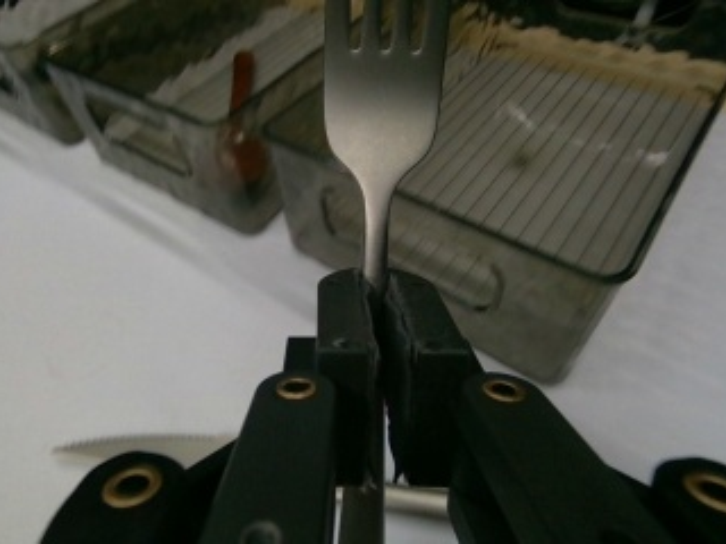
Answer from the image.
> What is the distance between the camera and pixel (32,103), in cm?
31.8 cm.
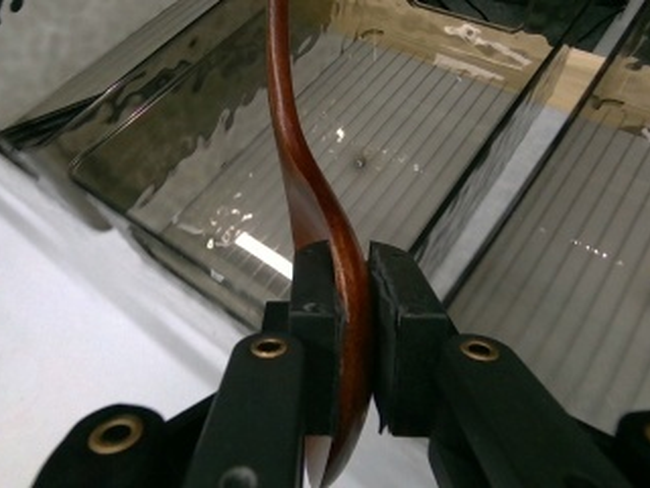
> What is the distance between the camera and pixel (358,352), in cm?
8.2 cm.
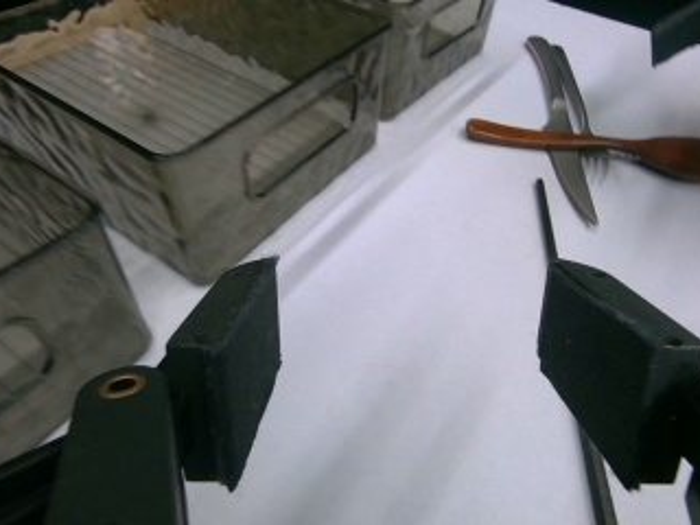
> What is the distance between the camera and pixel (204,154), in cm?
17.8 cm.
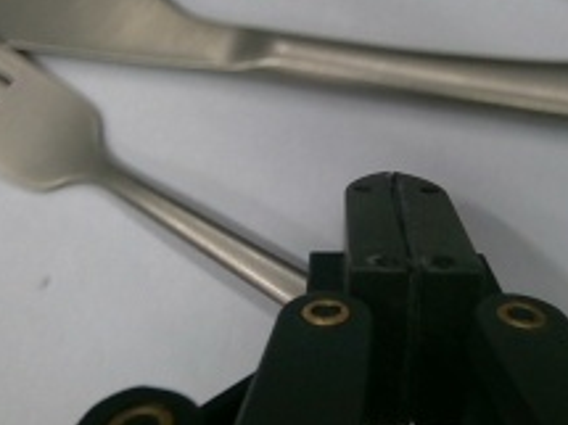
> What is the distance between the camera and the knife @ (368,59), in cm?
11.7 cm.
